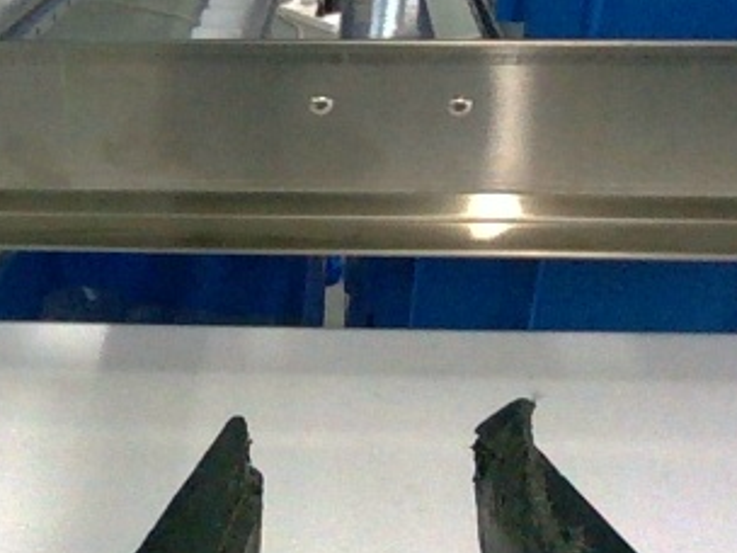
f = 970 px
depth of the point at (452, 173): 0.42 meters
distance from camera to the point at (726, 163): 0.42 meters
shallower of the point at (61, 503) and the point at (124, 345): the point at (61, 503)
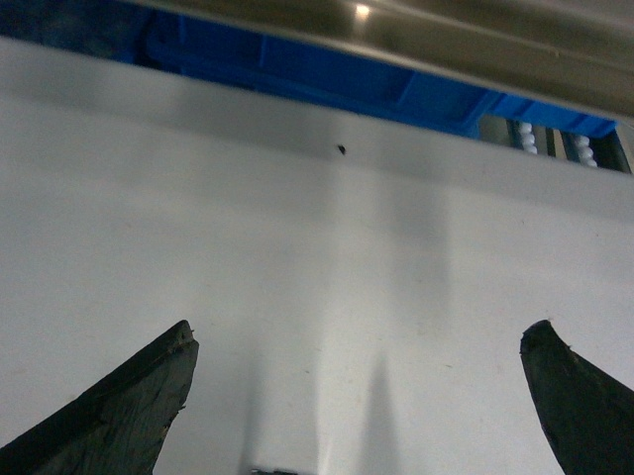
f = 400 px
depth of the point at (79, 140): 0.19 meters
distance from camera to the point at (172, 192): 0.19 meters
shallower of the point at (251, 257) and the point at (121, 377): the point at (121, 377)
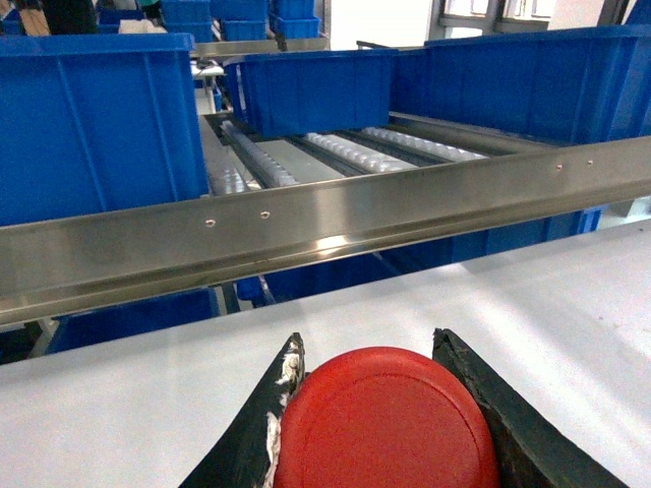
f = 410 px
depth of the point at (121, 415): 0.41 meters
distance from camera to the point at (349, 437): 0.07 meters
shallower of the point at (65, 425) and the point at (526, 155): the point at (65, 425)
